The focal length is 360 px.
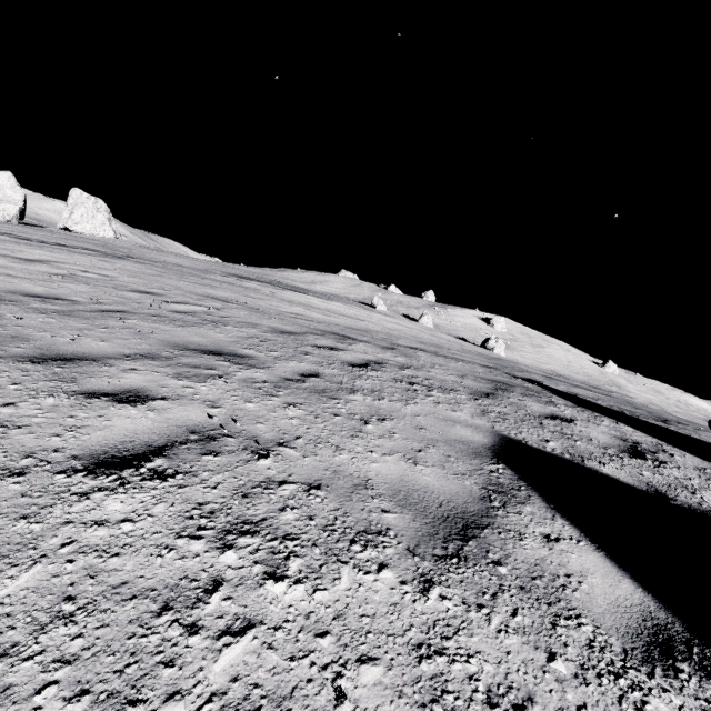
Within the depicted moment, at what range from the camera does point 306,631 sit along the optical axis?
1.52 m

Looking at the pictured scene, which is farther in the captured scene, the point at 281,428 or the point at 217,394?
the point at 217,394

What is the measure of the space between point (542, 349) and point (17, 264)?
73.0 metres

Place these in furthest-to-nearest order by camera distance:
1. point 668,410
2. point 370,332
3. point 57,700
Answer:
1. point 668,410
2. point 370,332
3. point 57,700

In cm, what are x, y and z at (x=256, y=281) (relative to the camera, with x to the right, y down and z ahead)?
(-571, -424, 2042)

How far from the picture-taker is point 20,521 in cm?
176

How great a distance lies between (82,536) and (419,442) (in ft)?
8.82

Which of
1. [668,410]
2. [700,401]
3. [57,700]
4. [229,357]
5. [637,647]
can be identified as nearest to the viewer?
[57,700]

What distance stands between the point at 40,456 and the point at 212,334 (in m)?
3.92

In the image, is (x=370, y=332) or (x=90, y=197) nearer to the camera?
(x=370, y=332)

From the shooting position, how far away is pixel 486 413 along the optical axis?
5.01m

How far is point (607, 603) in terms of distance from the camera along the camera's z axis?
1990 mm

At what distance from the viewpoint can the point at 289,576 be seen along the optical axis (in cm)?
175

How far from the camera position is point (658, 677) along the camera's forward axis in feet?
5.31

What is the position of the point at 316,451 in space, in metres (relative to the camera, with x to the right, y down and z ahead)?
(-0.33, 0.80, 2.95)

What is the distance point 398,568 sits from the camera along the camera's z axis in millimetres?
1916

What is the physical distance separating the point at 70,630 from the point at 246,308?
8903 millimetres

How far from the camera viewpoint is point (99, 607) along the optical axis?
146cm

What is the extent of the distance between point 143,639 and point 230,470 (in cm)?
111

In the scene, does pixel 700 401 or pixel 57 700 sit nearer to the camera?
pixel 57 700

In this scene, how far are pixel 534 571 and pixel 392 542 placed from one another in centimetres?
87

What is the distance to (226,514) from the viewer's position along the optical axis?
2.05 metres

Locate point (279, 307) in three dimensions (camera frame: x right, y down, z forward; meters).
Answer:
(-2.60, -1.65, 12.12)
